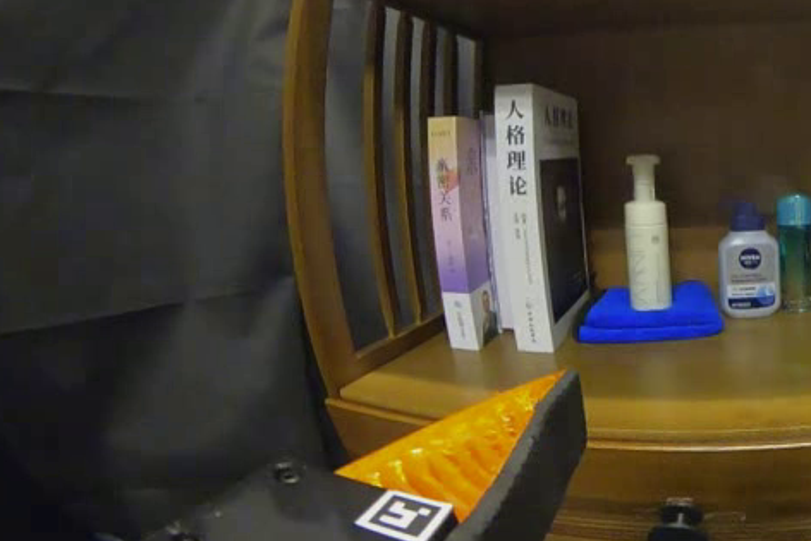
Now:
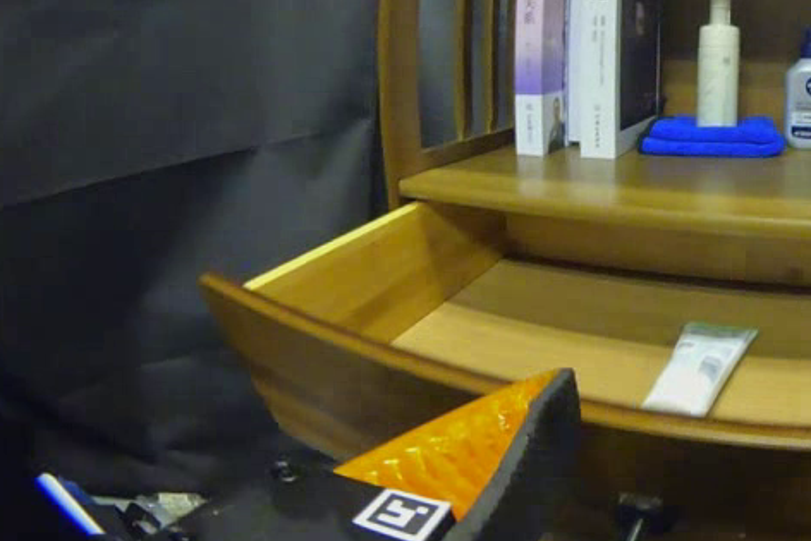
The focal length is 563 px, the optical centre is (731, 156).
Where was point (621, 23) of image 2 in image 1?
[543, 213]
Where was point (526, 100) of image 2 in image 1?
[454, 297]
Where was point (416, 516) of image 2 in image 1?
on the gripper
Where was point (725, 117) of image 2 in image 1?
[660, 297]
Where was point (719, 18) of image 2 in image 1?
[643, 194]
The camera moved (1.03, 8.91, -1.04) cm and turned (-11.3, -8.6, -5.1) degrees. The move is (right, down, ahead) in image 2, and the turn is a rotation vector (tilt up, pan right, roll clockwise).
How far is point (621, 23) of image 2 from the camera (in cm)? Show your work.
In image 1: (543, 213)
Lens distortion: too large to triangulate
Estimated depth ≈ 49.0 cm
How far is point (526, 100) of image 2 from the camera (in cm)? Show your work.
In image 1: (454, 297)
Lens distortion: too large to triangulate
Estimated depth ≈ 49.2 cm
